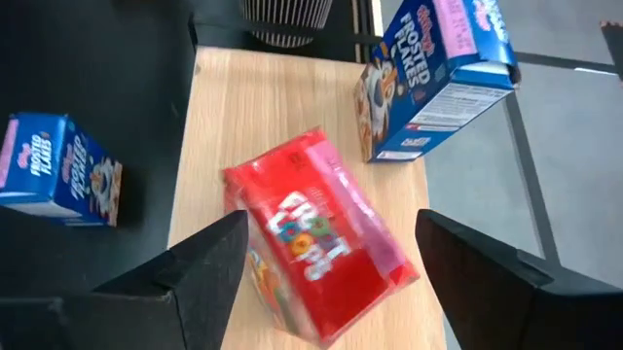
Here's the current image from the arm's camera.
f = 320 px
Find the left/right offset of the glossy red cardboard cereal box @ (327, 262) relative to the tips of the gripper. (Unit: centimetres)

0.5 cm left

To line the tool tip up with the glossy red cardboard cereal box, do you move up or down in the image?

down

